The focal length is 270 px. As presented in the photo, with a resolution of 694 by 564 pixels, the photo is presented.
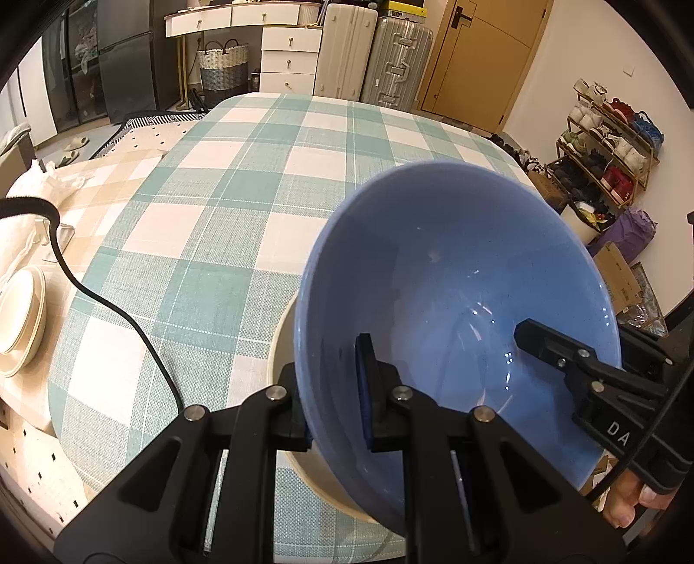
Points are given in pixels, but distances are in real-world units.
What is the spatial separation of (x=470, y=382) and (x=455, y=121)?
2.97 m

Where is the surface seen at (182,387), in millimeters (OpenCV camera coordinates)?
(-127, 94, 174)

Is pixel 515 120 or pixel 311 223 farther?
pixel 515 120

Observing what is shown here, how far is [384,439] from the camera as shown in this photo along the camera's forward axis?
0.210 feet

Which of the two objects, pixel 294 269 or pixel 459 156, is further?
pixel 459 156

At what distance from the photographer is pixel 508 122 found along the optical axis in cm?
227.2

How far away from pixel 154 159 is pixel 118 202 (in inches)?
5.82

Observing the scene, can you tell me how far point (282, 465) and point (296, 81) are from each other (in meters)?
2.12

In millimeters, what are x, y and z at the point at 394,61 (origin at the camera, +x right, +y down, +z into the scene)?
(392, -1521, 1468)

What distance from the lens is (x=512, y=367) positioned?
156 millimetres

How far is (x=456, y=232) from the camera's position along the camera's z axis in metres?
0.16

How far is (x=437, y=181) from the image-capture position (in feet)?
0.47

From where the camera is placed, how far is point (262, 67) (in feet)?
4.76

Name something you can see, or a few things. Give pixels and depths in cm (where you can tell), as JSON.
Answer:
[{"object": "black cable", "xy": [109, 304]}, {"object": "large blue bowl", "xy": [456, 278], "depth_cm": 17.1}, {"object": "table", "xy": [243, 182], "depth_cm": 32.8}, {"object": "cream bowl", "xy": [282, 347]}]

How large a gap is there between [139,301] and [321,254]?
21.9 centimetres

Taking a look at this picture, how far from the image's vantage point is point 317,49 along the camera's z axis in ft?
4.50

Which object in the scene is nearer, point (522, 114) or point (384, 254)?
point (384, 254)

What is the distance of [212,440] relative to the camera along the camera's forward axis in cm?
6.1
